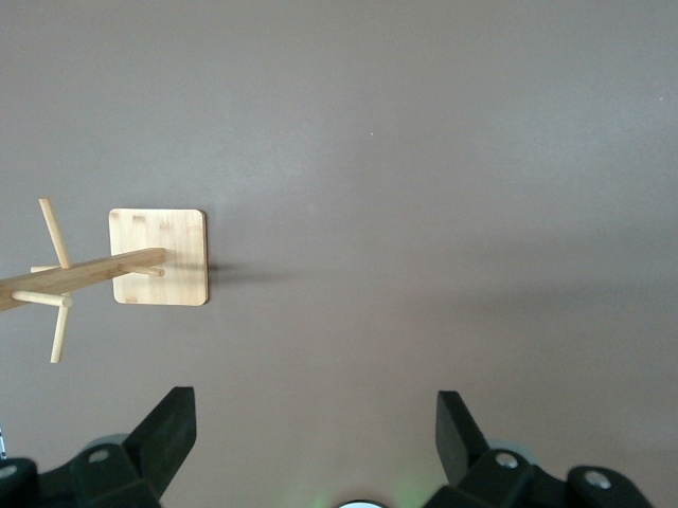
Give me the depth of the surface at 559,175.

~24.8 in

Kindly provide the distance between the surface at 620,404 and the surface at 632,57.

~21.4 in

How far from the camera would you say the surface at 409,265 is?

~26.2 in

The surface at 620,404 is how far from the camera?

~26.5 in

Tell me which of the surface at 431,460 and the surface at 632,57 is more distant from the lens.

the surface at 431,460

